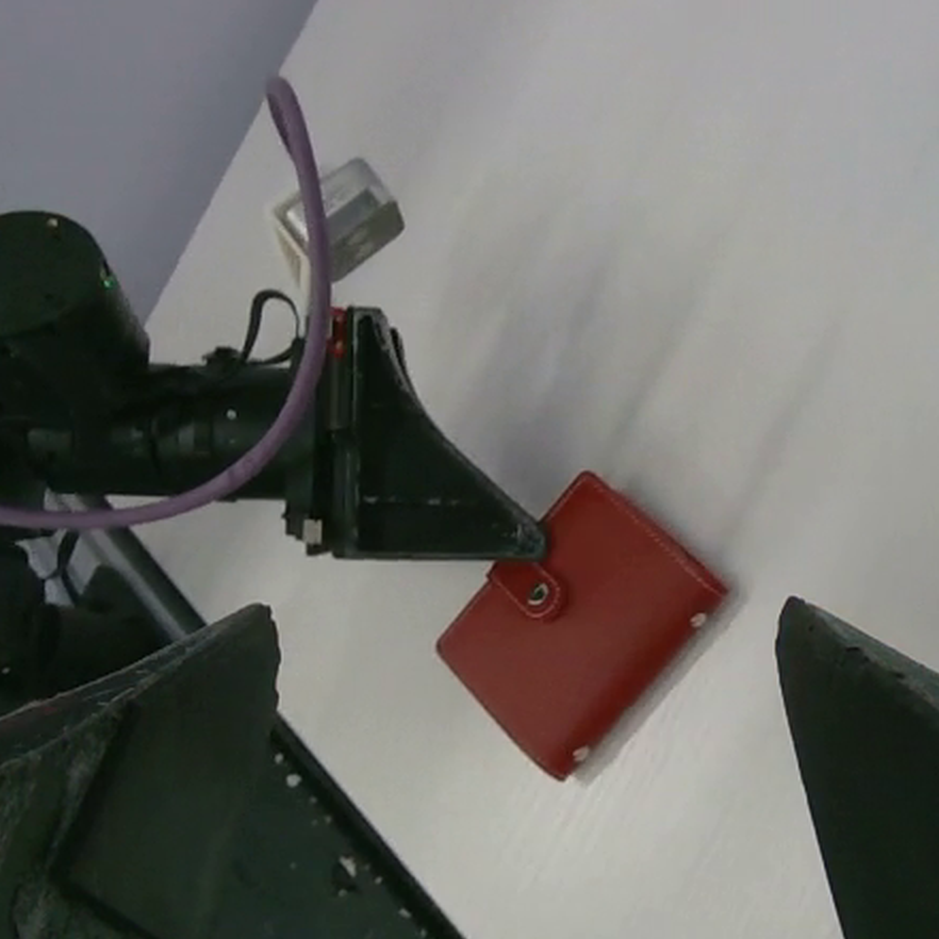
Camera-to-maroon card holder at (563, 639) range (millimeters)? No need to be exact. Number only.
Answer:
345
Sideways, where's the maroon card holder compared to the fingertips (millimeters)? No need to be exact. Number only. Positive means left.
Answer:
-9
